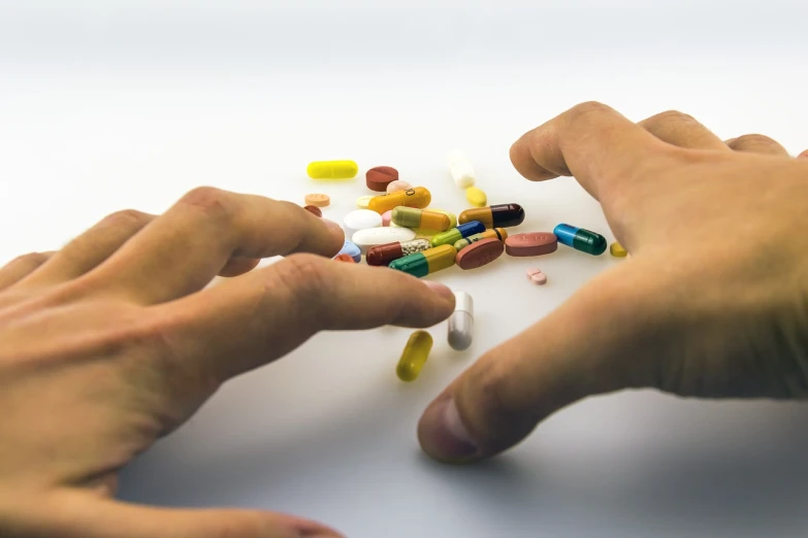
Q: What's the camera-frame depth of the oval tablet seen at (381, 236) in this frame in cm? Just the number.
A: 35.3
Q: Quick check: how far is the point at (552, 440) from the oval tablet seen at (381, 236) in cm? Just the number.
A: 10.0
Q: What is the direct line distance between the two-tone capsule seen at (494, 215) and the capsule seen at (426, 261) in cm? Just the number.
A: 3.8
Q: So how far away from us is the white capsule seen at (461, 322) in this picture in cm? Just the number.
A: 30.6
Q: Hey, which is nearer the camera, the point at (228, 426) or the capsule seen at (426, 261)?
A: point at (228, 426)
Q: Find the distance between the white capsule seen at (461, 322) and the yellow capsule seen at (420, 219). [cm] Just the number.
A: 6.2
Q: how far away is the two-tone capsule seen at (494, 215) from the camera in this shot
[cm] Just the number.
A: 36.2
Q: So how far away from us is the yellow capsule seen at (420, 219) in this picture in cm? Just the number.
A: 36.0
